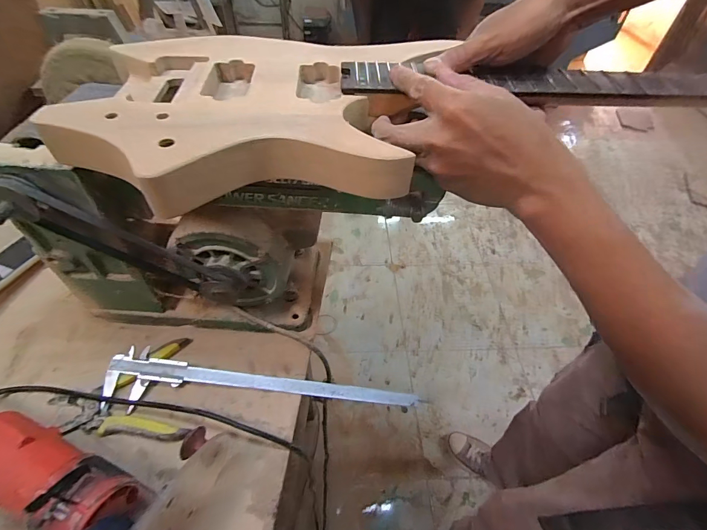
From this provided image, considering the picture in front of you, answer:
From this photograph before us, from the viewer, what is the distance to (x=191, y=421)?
1.399ft

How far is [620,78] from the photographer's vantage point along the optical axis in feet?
1.131

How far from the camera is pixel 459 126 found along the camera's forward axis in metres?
0.264

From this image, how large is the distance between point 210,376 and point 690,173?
2.612 meters

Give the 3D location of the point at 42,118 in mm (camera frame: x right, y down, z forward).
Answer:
(-236, -111, 274)

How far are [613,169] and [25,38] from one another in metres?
2.600

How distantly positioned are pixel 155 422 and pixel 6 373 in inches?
8.16

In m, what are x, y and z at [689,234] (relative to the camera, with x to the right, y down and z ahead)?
(1.590, -0.144, 1.703)

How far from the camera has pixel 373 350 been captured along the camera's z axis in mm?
1273

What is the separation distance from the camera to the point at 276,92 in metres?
0.320

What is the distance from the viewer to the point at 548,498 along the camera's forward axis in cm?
52.2

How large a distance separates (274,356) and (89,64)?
0.764 m

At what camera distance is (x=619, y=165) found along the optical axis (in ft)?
6.744

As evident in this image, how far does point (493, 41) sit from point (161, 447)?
21.08 inches

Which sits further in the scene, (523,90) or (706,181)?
(706,181)

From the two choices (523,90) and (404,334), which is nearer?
(523,90)

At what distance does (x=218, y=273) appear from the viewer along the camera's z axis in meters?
0.404

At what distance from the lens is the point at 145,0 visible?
6.706 ft

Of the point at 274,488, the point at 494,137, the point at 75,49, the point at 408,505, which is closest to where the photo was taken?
the point at 494,137

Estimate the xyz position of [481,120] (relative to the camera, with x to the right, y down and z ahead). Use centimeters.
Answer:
(9.3, -10.5, 26.1)

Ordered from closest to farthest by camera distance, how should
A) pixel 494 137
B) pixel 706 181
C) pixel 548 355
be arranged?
1. pixel 494 137
2. pixel 548 355
3. pixel 706 181

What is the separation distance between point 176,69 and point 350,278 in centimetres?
114.7

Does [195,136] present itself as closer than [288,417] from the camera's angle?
Yes
